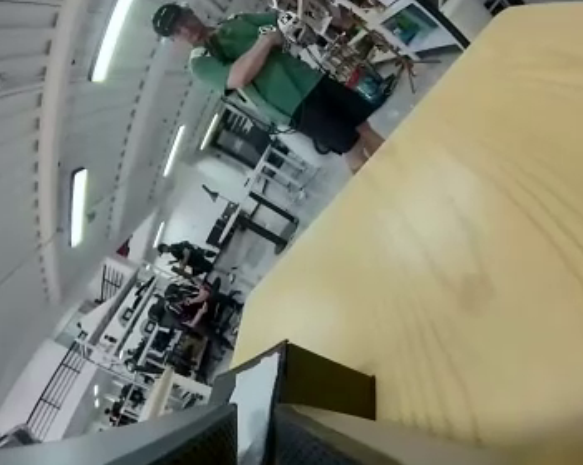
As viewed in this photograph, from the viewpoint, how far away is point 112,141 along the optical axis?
3101 mm

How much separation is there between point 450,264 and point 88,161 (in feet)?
12.839

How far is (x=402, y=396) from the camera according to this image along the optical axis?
0.387 feet

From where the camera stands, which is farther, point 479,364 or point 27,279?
point 27,279

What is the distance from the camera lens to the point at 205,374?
120.23 inches

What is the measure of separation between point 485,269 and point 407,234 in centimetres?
7.6

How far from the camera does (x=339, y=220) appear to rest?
317 mm

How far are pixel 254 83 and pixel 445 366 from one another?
1324 millimetres

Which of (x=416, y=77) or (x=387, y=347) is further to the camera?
(x=416, y=77)

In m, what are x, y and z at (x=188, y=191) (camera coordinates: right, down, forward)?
(-1.899, -0.807, 4.503)

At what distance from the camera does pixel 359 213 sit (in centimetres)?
28.2

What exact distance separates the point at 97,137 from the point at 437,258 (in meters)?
3.854

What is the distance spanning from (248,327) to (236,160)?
185.10 inches

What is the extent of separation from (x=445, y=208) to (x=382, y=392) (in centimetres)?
13.3

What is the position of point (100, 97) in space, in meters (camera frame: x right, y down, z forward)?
(-2.168, -1.718, 2.392)

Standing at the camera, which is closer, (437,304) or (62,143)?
(437,304)

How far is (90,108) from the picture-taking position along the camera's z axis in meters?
2.313

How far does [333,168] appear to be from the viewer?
3071mm

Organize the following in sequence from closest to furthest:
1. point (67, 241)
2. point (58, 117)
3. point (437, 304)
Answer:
point (437, 304) < point (58, 117) < point (67, 241)

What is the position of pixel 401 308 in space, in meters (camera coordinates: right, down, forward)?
(0.075, 0.048, 0.160)

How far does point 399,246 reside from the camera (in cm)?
19.7

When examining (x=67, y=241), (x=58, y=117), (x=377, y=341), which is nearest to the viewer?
(x=377, y=341)

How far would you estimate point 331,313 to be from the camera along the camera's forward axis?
8.83 inches
